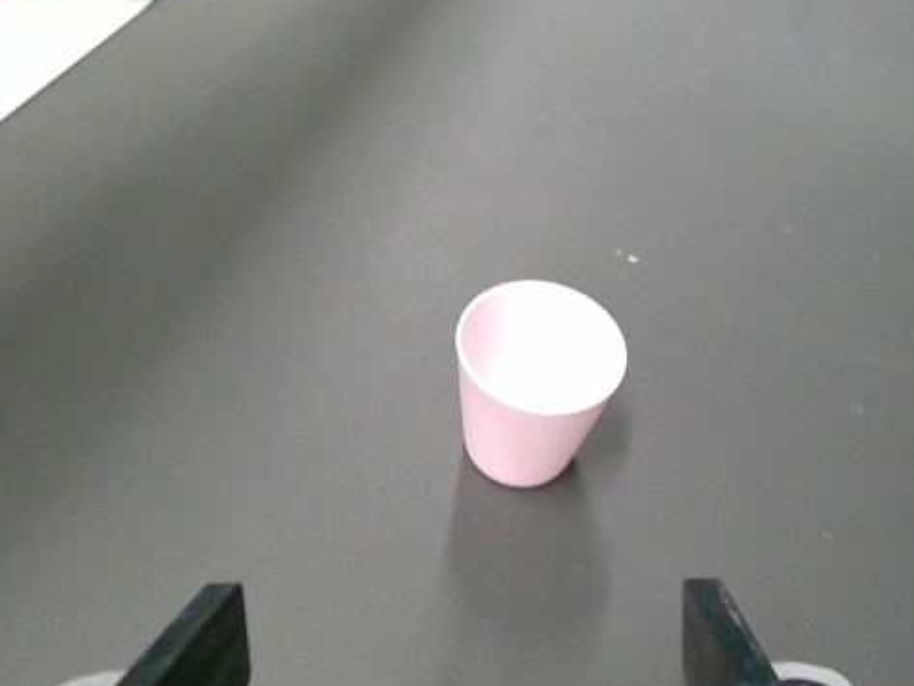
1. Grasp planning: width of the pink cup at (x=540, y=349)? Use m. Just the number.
0.071
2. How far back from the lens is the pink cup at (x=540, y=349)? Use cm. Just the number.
36.9
